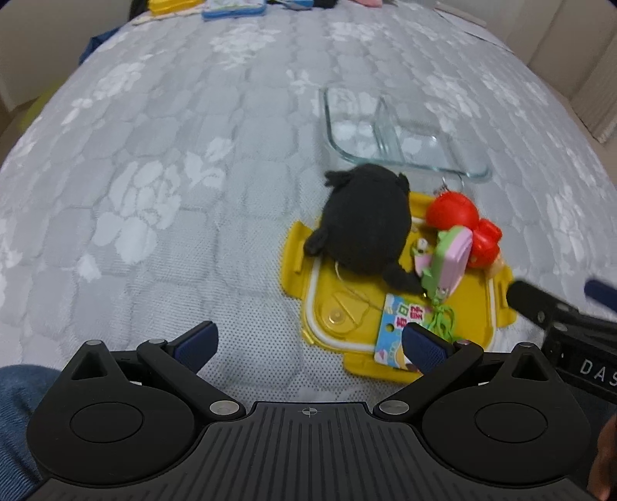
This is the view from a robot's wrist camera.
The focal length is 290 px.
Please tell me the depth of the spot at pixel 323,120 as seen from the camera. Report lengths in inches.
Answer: 13 inches
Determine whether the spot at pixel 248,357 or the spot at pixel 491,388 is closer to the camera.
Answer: the spot at pixel 491,388
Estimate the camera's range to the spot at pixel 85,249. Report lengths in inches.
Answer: 9 inches
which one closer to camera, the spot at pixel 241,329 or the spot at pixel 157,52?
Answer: the spot at pixel 241,329
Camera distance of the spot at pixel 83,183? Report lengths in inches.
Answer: 10 inches
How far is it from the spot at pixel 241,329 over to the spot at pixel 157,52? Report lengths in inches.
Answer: 21 inches
